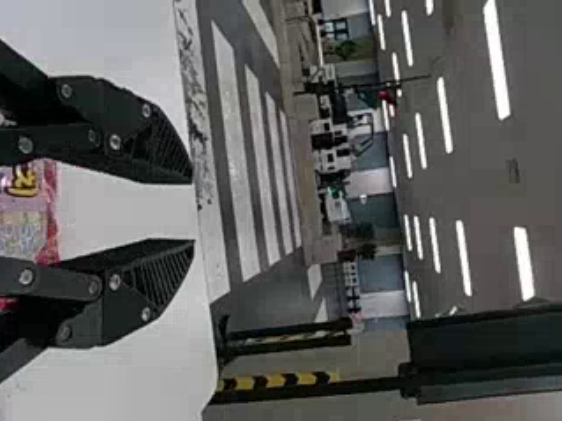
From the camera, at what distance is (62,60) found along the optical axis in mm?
420

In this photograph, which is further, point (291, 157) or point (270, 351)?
point (291, 157)

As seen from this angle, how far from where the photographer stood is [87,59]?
1.499 feet

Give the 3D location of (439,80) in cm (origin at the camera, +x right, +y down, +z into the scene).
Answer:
(265.8, -219.1, 618.3)

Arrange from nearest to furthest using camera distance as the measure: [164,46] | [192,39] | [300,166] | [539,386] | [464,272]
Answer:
[164,46] → [539,386] → [192,39] → [464,272] → [300,166]

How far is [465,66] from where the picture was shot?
492.3cm

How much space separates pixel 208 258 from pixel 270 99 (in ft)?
11.076

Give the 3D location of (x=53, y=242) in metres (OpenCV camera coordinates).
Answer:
(-0.208, 0.029, 0.369)

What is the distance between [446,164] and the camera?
21.519 ft

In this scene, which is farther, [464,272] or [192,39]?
[464,272]

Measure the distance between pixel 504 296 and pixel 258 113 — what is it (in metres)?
3.767

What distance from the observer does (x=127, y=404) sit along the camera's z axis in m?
0.444

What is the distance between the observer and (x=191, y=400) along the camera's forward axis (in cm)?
58.3

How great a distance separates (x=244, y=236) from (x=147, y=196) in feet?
9.644

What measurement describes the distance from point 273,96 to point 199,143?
10.845 feet

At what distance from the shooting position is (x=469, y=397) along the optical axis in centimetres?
153.8

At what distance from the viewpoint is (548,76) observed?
293.0 centimetres

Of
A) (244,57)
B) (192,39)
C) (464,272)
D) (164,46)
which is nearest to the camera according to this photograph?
(164,46)

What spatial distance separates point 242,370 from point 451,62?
5.299 m

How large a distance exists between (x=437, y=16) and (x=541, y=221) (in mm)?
4182

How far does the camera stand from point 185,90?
8.577 feet

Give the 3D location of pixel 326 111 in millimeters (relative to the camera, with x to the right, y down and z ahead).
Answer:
(1129, -2409, 9268)

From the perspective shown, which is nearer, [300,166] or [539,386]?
[539,386]
